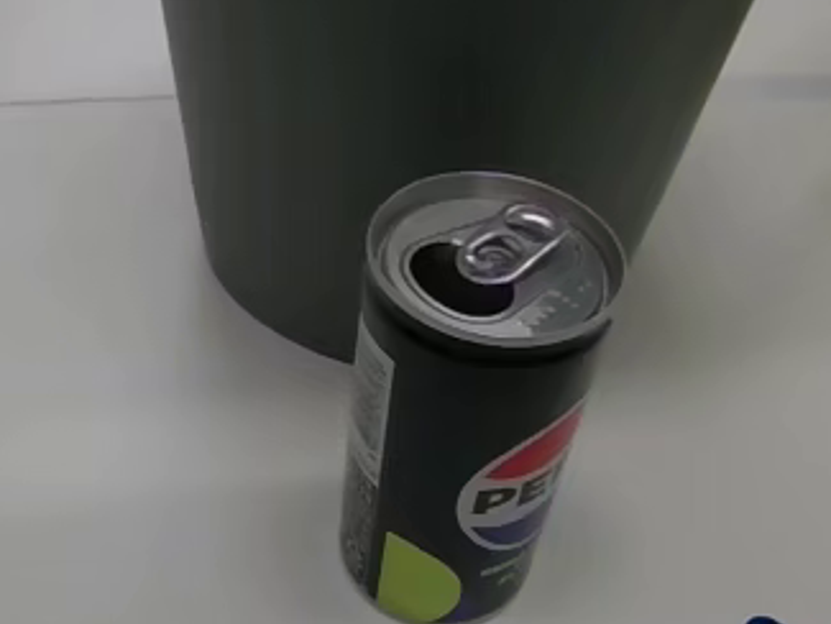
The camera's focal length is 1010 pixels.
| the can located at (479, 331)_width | 4.8 cm |
